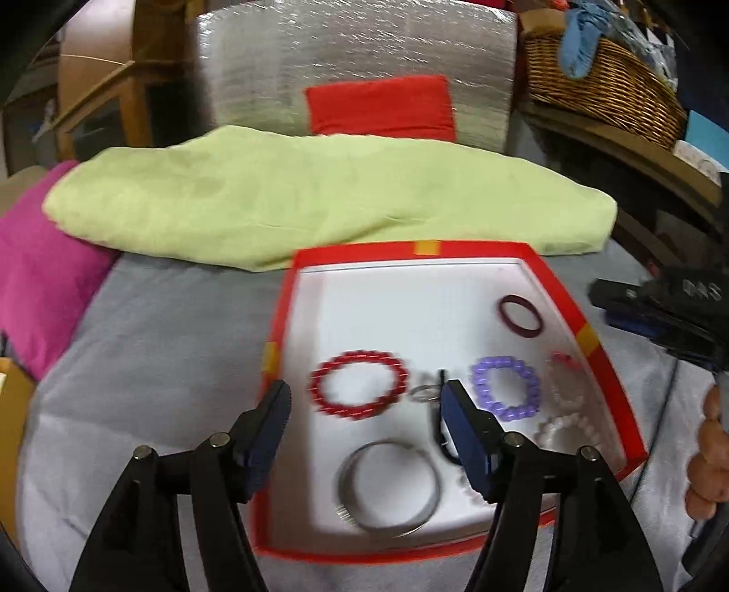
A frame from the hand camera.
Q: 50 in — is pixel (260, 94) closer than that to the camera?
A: Yes.
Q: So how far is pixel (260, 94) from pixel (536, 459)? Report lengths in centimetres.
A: 96.0 cm.
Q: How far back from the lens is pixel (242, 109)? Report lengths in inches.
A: 25.1 in.
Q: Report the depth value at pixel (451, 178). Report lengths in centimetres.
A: 33.3 cm.
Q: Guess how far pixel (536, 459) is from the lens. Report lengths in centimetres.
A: 6.1 cm.
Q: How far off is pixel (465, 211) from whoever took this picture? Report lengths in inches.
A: 12.2 in.
